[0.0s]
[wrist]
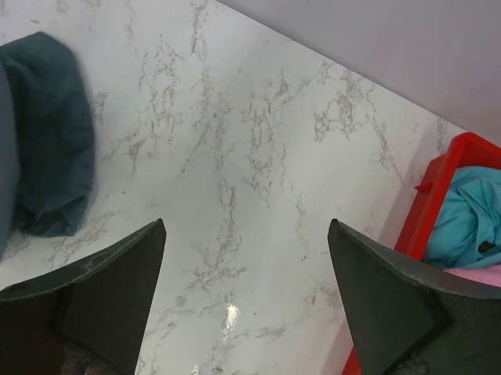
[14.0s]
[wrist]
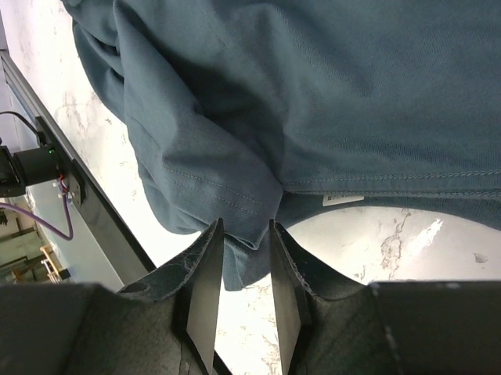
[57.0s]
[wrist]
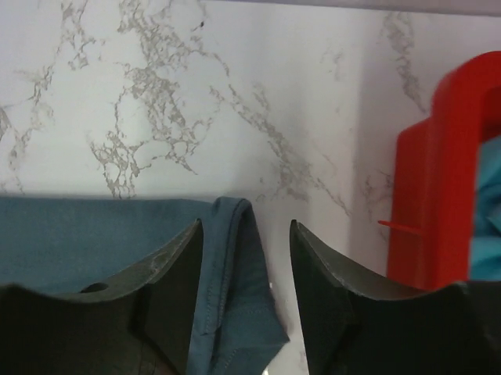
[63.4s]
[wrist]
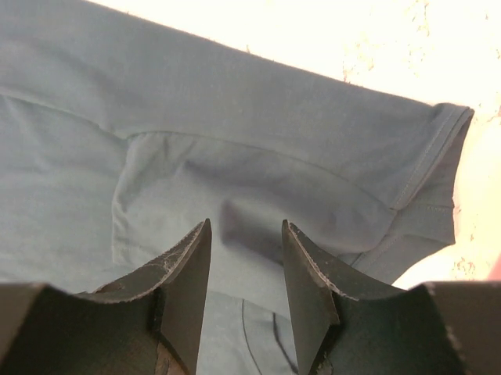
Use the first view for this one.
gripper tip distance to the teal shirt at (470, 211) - 37.0 cm.
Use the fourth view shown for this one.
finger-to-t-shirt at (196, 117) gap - 13.2 cm.
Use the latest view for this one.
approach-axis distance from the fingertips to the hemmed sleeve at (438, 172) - 6.7 cm.
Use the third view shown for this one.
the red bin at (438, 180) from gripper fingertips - 8.5 cm.
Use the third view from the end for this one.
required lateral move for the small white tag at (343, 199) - Right.
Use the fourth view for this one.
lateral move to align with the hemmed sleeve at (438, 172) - 13.7 cm to the right.
